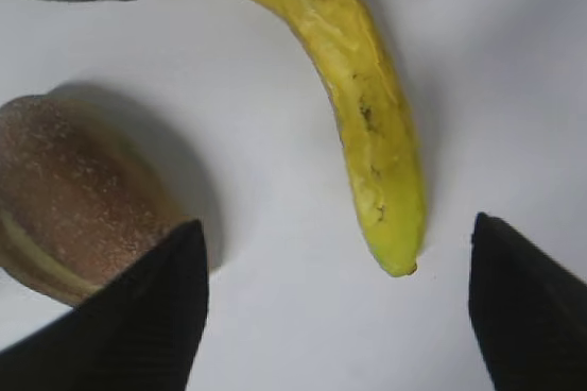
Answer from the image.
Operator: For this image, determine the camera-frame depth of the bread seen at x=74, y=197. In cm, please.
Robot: 20.9
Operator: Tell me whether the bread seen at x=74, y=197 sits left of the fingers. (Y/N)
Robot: Y
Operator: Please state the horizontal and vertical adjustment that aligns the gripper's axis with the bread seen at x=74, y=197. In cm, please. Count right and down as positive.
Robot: -10.3, 3.2
